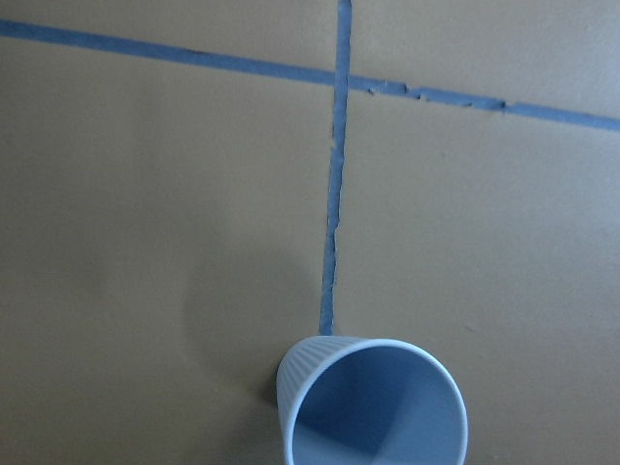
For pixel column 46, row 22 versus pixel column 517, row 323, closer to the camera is pixel column 46, row 22.
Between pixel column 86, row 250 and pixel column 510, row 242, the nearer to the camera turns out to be pixel column 86, row 250.
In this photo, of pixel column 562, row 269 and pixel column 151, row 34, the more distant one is pixel column 562, row 269.
